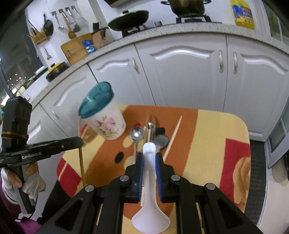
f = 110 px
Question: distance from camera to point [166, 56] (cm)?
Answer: About 50.0 cm.

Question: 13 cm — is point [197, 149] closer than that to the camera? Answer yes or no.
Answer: no

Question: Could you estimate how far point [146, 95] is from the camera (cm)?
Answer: Looks like 75.7 cm.

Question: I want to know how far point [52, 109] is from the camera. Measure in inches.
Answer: Approximately 22.0 in.

